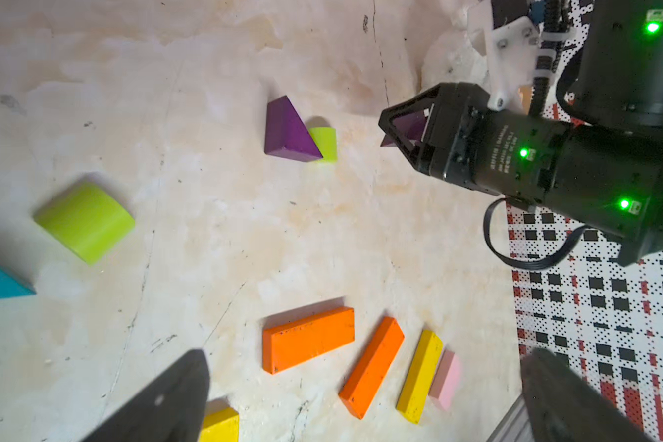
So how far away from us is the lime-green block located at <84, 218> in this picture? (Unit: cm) About 18.1 centimeters from the camera.
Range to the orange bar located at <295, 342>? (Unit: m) About 0.274 meters.
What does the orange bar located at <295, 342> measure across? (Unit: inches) Best guess: 1.3 inches.
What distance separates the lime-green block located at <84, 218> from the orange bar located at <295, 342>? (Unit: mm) Around 170 millimeters, point to point.
